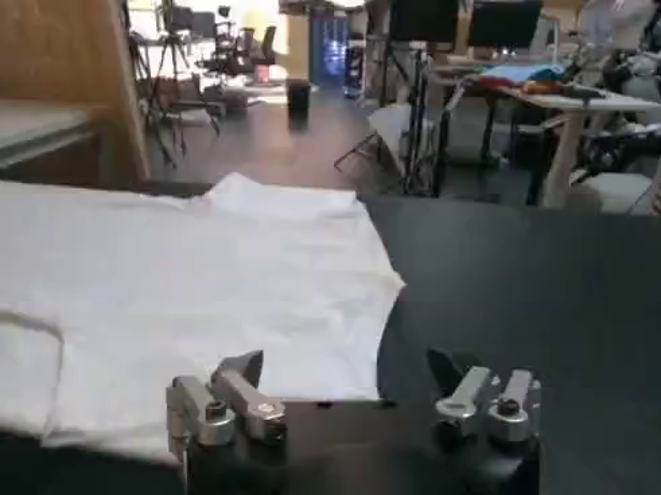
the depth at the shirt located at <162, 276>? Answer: 39.1 centimeters
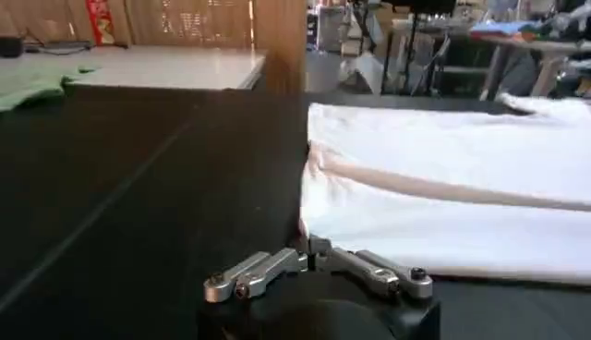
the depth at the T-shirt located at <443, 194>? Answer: 30.1 centimeters
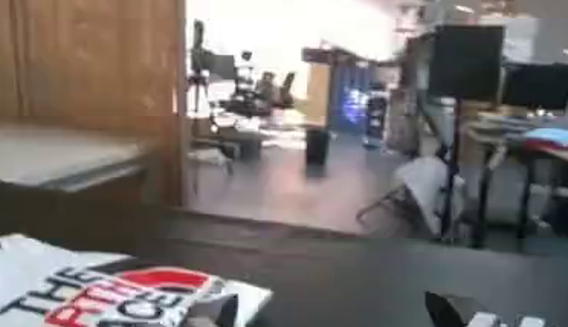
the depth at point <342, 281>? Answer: 53.6 centimeters
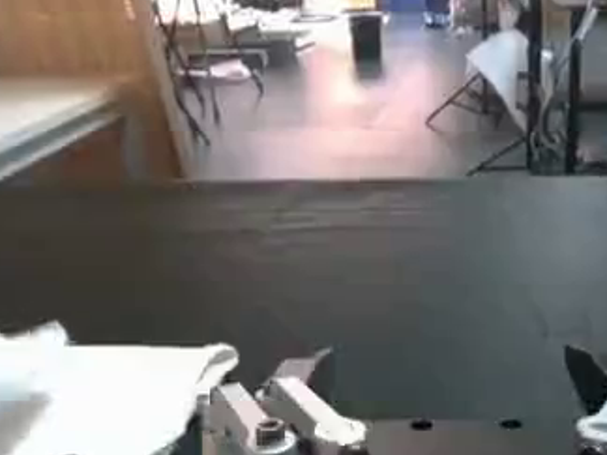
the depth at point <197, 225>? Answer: 60.7 centimeters
